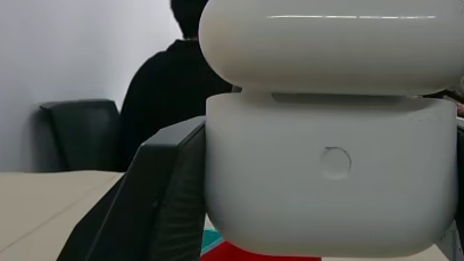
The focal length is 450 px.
The white case at 315,176 is roughly 3.1 centimetres across.
The longest visible dimension of the white case at 315,176 is 4.9 centimetres.
